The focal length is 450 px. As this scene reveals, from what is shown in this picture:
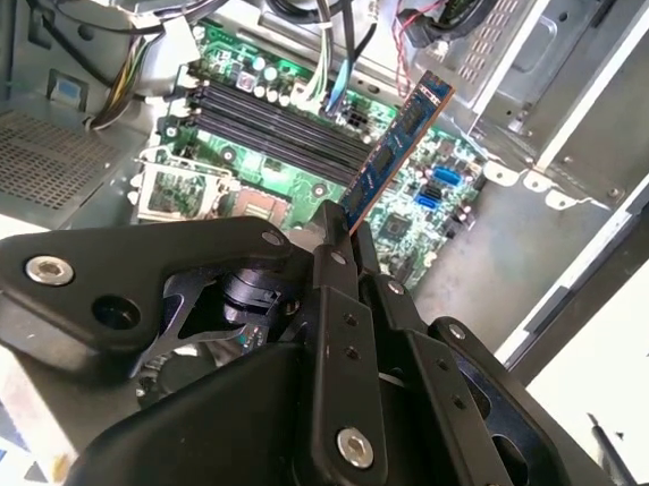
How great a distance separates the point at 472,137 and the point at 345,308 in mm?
151

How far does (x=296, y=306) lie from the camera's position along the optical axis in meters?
0.12

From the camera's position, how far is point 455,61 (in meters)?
0.25

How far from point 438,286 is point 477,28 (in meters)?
0.21

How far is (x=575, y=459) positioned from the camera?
0.283 feet

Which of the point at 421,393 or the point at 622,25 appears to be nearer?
the point at 421,393

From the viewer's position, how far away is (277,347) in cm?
8.5

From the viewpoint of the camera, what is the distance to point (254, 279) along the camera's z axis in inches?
4.34

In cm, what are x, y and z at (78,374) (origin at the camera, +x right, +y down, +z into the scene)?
(-3.6, 2.0, 6.6)

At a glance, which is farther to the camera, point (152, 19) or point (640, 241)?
point (152, 19)

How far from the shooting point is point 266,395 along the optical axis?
73 mm

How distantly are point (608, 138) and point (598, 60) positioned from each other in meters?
0.07

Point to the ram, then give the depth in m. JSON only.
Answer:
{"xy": [396, 146], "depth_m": 0.145}

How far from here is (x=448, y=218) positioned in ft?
1.22

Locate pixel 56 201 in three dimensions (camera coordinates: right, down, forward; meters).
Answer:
(-0.138, -0.022, 0.229)

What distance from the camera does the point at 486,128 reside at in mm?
278

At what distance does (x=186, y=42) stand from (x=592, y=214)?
0.26 m

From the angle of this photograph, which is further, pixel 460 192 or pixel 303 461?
pixel 460 192
